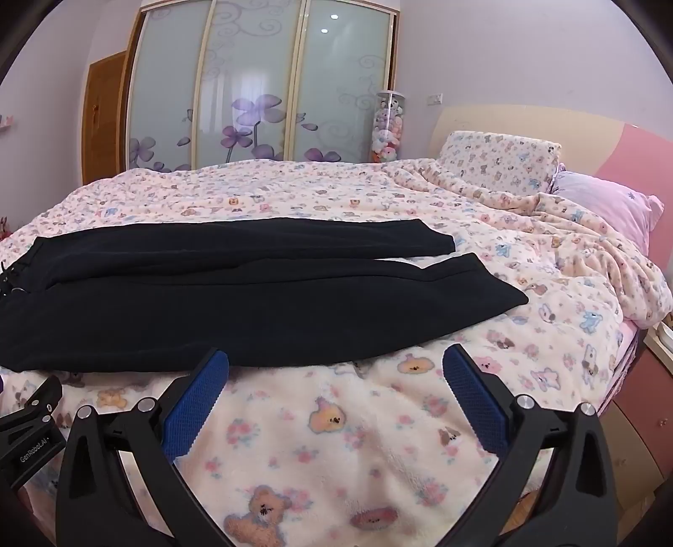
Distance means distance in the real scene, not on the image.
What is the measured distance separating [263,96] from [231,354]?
91.01 inches

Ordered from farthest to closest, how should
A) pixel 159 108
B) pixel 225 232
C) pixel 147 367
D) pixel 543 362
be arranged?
pixel 159 108
pixel 225 232
pixel 543 362
pixel 147 367

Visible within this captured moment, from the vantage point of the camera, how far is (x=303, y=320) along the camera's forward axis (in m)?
0.23

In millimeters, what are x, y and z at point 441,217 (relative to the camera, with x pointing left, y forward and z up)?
(-263, 601, 140)

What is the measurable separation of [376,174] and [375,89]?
154.5 cm

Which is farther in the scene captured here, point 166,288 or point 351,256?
point 351,256

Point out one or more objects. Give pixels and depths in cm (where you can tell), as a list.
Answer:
- bear-print pillow (501, 162): 81.1 cm
- pants (236, 303): 25.2 cm
- pink pillow (610, 206)

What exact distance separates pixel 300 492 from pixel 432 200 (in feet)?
2.66

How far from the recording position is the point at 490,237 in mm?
484

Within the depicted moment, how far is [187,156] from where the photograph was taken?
1862mm

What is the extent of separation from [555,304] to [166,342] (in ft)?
1.49

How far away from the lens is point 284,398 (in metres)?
0.15

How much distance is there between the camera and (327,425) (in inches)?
5.40

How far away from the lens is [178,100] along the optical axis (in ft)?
5.19

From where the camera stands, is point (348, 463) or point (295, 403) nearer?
point (348, 463)

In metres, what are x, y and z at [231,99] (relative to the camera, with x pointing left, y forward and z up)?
(0.893, 1.721, 1.483)

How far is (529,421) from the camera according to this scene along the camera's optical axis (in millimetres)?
50

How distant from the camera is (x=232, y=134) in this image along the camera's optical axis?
6.173 ft
